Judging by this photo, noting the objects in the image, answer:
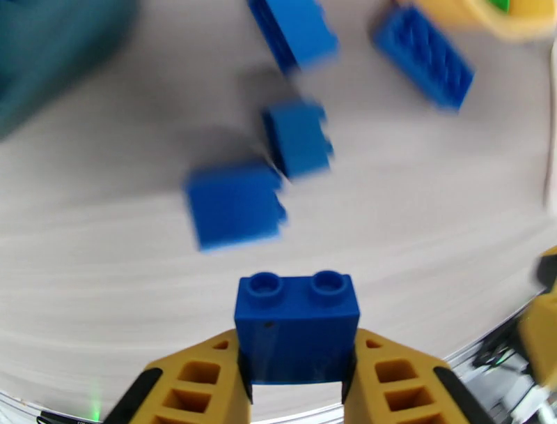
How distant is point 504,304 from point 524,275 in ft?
0.17

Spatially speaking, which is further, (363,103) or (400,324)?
(400,324)

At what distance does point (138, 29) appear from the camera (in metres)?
0.11

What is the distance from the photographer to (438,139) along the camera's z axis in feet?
0.58

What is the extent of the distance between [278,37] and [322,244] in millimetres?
119

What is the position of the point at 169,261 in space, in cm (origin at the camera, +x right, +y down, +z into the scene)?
(-6.6, 3.0, 15.4)

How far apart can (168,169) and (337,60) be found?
107 millimetres

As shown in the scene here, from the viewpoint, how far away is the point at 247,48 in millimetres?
130

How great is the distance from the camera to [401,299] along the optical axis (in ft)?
0.69

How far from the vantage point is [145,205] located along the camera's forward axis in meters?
0.14

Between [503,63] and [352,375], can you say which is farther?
[503,63]

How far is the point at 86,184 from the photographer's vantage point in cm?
12.8

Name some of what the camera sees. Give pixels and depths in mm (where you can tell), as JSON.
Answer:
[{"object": "blue brick", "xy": [297, 324], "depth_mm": 69}, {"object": "worktop", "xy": [417, 230], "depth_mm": 194}, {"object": "long brick", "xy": [424, 56], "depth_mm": 132}, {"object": "teal bin", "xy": [49, 56]}, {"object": "yellow bin", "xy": [487, 17], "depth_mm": 86}]

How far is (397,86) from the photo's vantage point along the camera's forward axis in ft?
0.51

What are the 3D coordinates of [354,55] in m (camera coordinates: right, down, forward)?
(0.038, -0.085, 0.144)

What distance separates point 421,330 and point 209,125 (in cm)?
24.7

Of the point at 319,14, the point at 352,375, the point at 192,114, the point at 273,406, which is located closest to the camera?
the point at 352,375

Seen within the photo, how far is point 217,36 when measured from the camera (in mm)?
124
